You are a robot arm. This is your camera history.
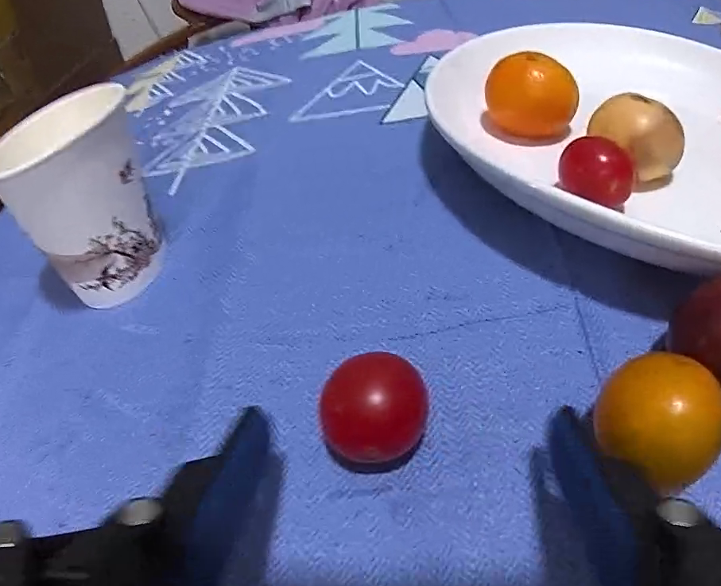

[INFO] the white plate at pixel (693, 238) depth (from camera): 122 millimetres.
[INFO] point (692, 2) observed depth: 421 millimetres.
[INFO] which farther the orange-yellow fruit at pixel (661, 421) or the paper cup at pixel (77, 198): The paper cup.
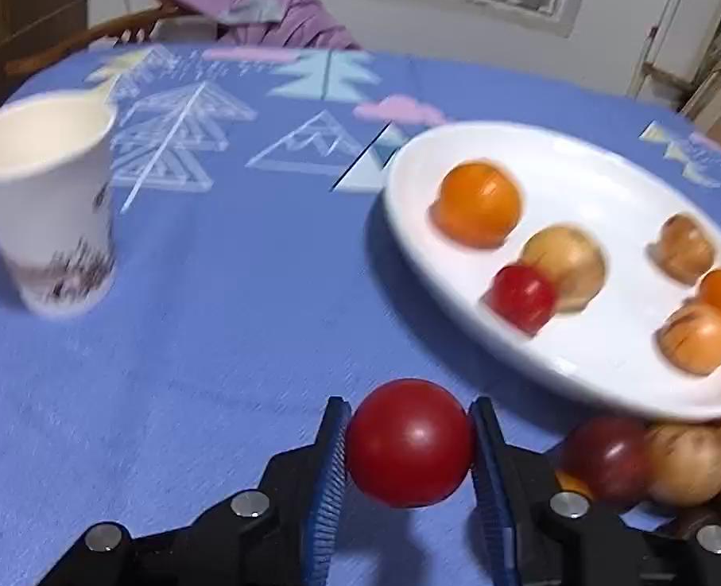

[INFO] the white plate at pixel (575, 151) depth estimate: 336 millimetres.
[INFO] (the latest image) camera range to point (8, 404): 157 millimetres.
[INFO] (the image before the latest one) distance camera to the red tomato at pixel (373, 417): 119 millimetres.
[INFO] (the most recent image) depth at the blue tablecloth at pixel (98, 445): 157 millimetres.
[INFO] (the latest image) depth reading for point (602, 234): 300 millimetres.
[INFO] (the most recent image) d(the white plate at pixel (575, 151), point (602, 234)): 77 millimetres.
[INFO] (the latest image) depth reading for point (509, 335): 175 millimetres.
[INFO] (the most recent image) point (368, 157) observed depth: 334 millimetres.
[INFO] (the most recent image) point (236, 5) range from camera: 858 millimetres.
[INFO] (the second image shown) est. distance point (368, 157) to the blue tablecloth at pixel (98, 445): 255 millimetres.
